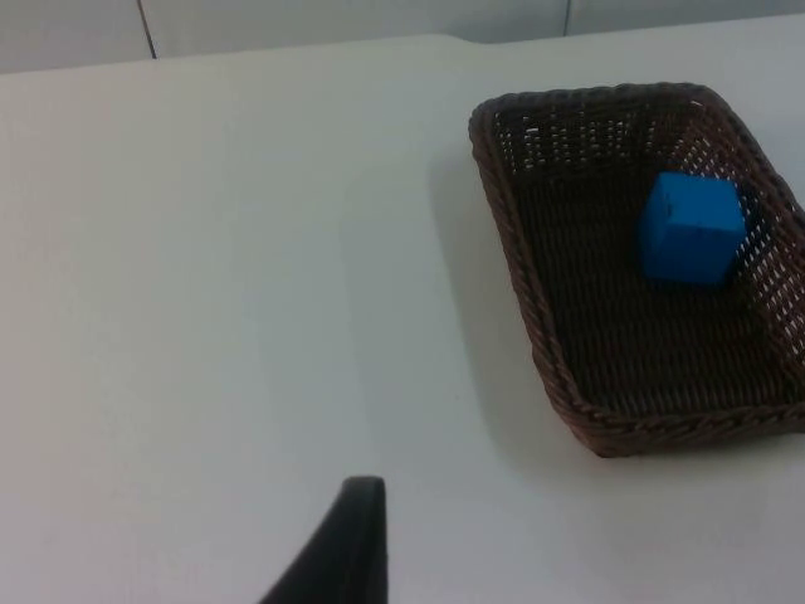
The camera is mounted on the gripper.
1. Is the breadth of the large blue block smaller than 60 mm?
no
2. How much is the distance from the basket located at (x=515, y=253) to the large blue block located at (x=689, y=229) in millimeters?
approx. 116 mm
